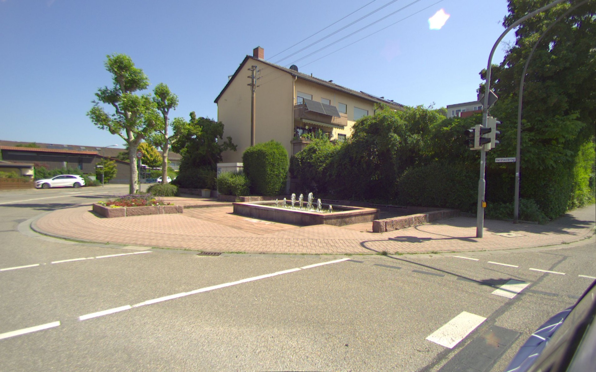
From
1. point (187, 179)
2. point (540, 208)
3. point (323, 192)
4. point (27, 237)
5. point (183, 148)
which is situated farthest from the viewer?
point (183, 148)

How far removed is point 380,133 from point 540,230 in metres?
7.90

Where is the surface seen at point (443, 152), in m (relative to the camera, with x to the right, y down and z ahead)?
(7.02, -1.37, 14.52)

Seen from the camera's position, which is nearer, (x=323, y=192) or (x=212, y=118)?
(x=323, y=192)

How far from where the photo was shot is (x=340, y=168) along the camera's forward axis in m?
17.7

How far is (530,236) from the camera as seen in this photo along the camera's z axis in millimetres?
8725

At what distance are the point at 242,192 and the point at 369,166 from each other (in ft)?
25.9

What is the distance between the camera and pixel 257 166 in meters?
20.0

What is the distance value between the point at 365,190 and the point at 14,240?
47.6ft

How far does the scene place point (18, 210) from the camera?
550 inches

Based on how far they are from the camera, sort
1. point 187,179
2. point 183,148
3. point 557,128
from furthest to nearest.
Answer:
point 183,148 > point 187,179 > point 557,128

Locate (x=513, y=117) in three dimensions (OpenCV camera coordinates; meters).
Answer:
(8.88, -2.54, 12.46)

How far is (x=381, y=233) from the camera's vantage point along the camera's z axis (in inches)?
346

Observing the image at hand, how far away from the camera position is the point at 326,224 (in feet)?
34.1

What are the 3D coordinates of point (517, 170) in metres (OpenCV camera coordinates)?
(9.60, -0.48, 13.21)

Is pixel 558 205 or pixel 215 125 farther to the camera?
pixel 215 125

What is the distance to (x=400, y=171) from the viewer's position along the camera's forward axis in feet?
56.3

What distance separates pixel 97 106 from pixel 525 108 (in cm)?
1990

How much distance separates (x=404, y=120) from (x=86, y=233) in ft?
44.8

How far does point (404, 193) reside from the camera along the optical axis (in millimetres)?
14716

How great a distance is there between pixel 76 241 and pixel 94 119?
10.6 meters

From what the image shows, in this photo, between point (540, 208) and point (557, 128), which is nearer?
point (557, 128)

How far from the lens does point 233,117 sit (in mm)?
30392
